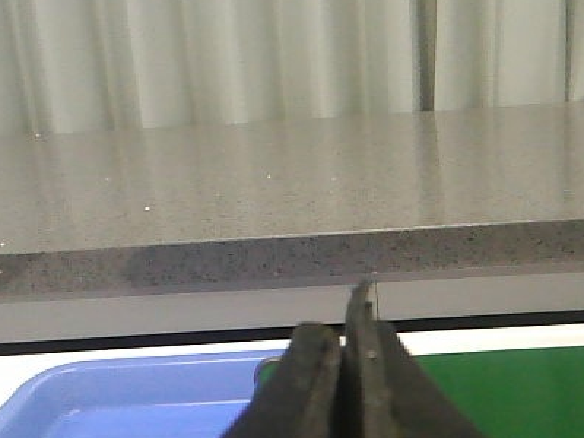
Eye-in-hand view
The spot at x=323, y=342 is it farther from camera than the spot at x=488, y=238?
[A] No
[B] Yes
A
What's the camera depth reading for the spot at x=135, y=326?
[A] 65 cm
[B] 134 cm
A
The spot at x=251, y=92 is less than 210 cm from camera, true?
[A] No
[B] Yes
B
